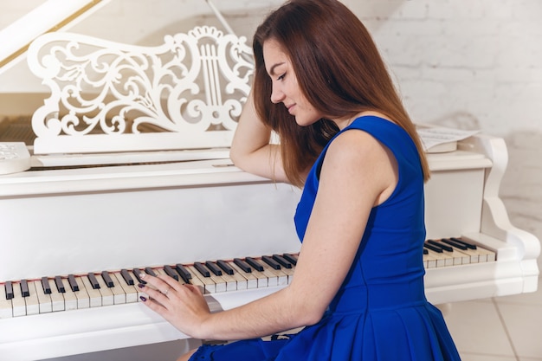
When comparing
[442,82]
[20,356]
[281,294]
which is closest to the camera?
[281,294]

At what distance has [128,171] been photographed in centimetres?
183

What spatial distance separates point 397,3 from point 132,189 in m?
2.37

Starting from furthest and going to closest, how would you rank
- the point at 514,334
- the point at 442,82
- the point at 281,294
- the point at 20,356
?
the point at 442,82
the point at 514,334
the point at 20,356
the point at 281,294

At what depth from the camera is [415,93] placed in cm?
378

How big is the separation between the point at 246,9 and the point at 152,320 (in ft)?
7.41

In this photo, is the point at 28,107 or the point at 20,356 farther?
the point at 28,107

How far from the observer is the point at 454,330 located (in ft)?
10.5

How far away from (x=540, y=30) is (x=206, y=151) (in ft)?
7.78

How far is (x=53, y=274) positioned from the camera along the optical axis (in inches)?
69.7

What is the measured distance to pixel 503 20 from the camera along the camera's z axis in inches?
144

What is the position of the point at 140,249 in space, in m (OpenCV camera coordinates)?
(-0.36, 0.19, 1.85)

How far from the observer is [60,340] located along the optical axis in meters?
1.61

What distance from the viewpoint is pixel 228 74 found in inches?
85.0

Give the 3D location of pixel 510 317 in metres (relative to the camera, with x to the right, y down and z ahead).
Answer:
(1.22, 0.70, 3.38)

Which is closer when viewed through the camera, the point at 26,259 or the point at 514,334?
the point at 26,259

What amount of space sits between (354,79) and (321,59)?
81 mm

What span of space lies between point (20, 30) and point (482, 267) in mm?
1570

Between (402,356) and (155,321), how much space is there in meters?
0.65

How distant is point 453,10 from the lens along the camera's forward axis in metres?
3.66

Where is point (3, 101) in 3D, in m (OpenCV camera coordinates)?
(-1.29, -0.38, 3.22)

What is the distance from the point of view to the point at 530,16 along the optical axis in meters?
3.64

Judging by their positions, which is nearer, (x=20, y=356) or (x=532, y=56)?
(x=20, y=356)
